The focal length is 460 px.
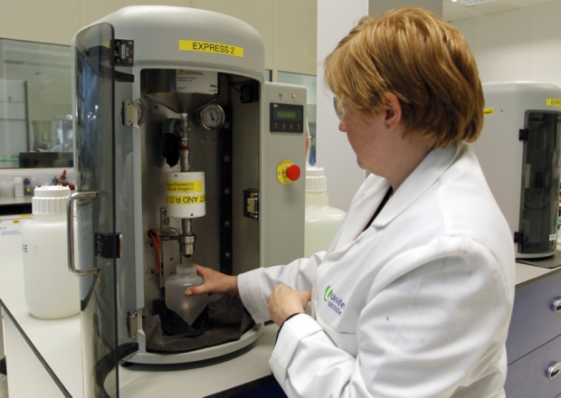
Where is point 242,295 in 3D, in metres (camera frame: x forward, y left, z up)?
(1.09, 0.09, -0.23)

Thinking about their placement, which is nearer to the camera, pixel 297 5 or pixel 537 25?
pixel 297 5

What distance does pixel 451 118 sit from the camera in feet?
2.41

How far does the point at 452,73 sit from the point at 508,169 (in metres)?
1.25

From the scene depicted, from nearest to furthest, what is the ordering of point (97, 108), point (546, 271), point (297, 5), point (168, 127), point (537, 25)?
point (97, 108) < point (168, 127) < point (546, 271) < point (297, 5) < point (537, 25)

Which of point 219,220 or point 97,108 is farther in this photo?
point 219,220

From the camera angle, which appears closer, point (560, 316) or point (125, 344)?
point (125, 344)

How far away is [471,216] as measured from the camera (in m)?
0.67

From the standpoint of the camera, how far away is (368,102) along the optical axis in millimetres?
735

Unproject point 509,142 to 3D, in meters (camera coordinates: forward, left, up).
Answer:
(1.77, -0.89, 0.22)

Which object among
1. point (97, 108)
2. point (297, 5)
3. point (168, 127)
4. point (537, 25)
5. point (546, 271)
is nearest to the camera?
point (97, 108)

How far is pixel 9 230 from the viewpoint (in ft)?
9.34

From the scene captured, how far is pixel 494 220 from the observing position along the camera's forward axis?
2.30ft

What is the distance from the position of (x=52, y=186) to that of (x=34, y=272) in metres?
0.23

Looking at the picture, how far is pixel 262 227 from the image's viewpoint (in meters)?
1.09

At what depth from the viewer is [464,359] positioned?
2.05 ft

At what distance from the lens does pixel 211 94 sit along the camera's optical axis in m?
1.05

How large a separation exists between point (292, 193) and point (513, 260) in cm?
62

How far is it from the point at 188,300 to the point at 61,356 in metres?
0.30

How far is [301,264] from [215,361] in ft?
1.00

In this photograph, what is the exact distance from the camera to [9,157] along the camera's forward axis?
3270 millimetres

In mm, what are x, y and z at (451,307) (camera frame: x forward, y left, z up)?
(620, -231, -147)

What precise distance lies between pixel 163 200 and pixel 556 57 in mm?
5631
